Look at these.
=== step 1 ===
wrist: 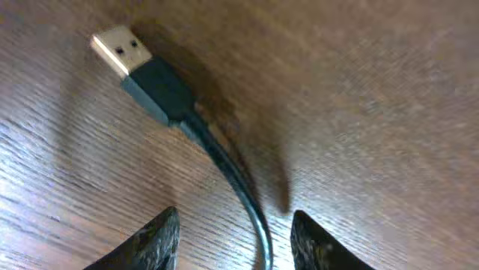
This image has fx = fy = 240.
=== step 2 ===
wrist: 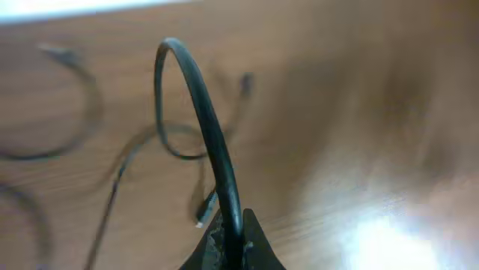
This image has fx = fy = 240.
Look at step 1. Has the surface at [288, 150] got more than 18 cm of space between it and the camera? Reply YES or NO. NO.
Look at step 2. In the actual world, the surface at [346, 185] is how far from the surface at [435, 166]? approx 17.9 cm
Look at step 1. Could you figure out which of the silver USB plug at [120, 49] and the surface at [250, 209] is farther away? Probably the surface at [250, 209].
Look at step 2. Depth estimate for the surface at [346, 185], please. Somewhere near 38.5 cm.
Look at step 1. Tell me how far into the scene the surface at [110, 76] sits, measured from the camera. Somewhere near 8.7 cm.
